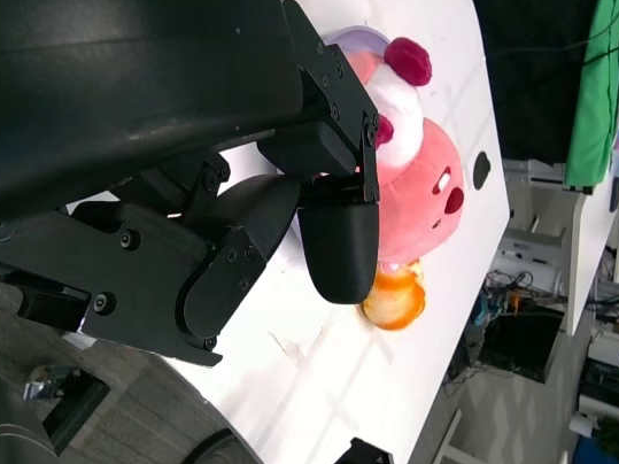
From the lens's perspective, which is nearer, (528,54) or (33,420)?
(33,420)

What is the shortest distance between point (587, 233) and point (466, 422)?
92.75 inches

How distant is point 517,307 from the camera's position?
2.849 meters

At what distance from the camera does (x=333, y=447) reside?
50.4cm

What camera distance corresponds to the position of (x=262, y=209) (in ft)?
0.397

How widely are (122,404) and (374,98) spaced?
43.00 inches

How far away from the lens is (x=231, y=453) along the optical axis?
139.9 centimetres

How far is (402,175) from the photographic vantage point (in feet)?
1.094

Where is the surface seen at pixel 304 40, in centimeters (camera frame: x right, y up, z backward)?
(-0.1, 4.7, -11.2)

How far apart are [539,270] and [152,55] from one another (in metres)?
2.853

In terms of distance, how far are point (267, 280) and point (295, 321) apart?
0.061m

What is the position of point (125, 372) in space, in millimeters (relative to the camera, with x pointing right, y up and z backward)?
(-451, -346, -1110)

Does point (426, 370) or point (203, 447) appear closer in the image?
point (426, 370)

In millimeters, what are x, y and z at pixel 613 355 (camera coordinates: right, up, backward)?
(3852, -1566, -5684)

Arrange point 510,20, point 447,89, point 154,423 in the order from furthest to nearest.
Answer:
point 154,423 > point 510,20 > point 447,89

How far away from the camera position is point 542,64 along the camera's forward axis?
2.866 feet

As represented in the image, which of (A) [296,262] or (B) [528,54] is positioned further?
(B) [528,54]

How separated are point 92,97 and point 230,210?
0.059 meters

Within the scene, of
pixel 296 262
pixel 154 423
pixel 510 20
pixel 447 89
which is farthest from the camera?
pixel 154 423

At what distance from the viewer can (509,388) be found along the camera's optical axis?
3816mm

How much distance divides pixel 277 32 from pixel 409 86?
23.6 cm

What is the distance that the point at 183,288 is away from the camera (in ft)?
0.313

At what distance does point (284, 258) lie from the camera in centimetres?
38.2
